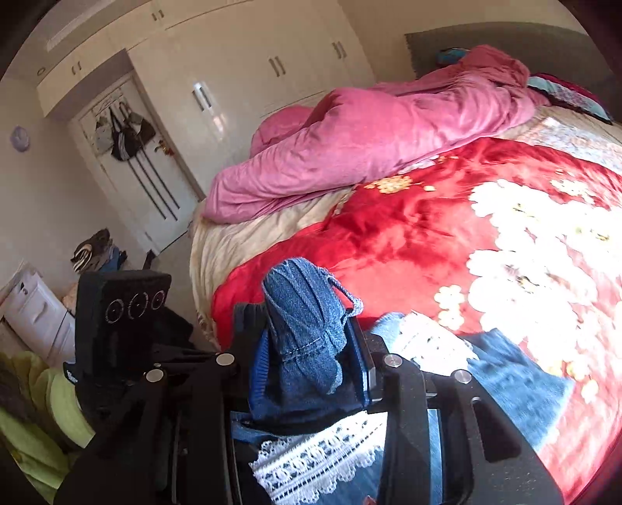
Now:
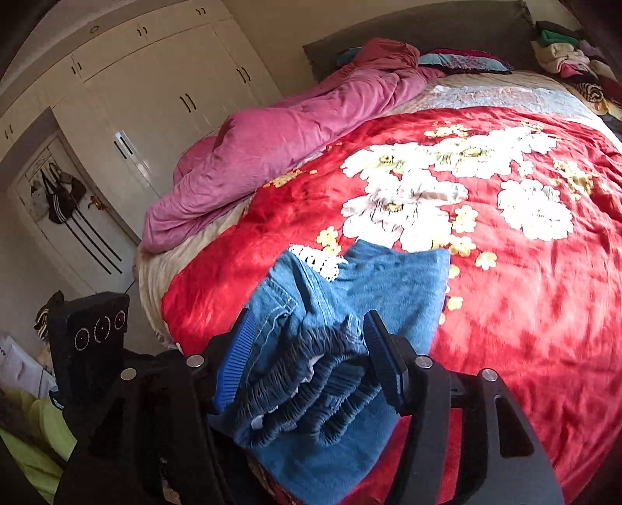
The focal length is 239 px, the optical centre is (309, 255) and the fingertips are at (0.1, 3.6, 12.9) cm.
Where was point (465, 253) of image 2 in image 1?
[578, 376]
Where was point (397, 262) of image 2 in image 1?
[529, 379]
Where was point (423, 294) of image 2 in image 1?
[538, 430]
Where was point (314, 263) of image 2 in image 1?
[439, 349]
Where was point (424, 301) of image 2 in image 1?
[536, 439]
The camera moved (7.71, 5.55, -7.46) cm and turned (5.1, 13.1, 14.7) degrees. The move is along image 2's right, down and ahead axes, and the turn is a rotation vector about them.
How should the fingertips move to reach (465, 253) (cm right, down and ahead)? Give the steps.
In image 1: (578, 376)
Lens distortion: too large to triangulate
Estimated depth ~ 19.7 cm
Right of the camera ~ 15.2 cm
Down from the camera ~ -0.3 cm
From the fingertips = (right, down, depth) - fingertips = (15.2, -0.3, 19.7) - (0.1, 3.6, 12.9) = (15.1, -3.9, 6.8) cm
If I closed now, would that point be between the fingertips? no
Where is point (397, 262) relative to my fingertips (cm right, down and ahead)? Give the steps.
In image 1: (529, 379)
Lens distortion: too large to triangulate
Estimated depth ~ 19.8 cm
Right of the camera ~ 7.7 cm
Down from the camera ~ 0.6 cm
From the fingertips = (right, down, depth) - fingertips = (7.7, 0.6, 19.8) - (0.1, 3.6, 12.9) = (7.6, -3.0, 6.9) cm
If I closed now, would that point be between the fingertips? no
